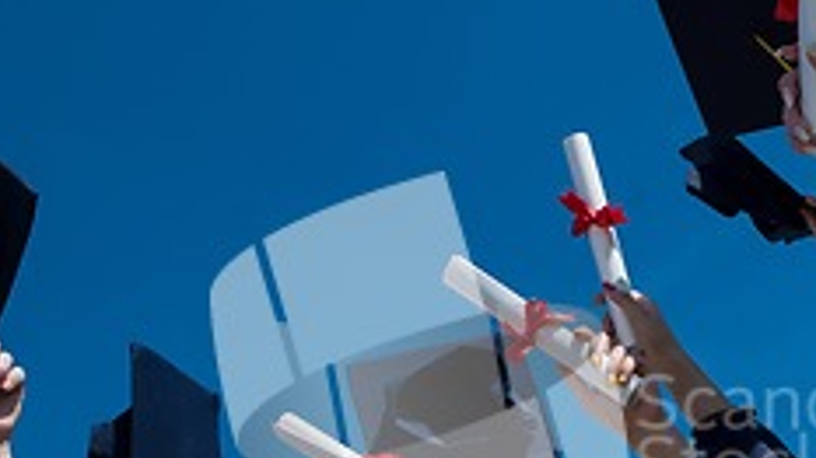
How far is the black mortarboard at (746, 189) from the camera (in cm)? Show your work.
Endpoints: (686, 144), (801, 240)
Physical size: about 31.7 cm
Size in pixels = sqrt((801 - 686)^2 + (240 - 144)^2) = 150 px
Focal length: about 1680 px
Distance = focal length * physical size / size in pixels = 1680 * 31.7 / 150 = 355.0 cm
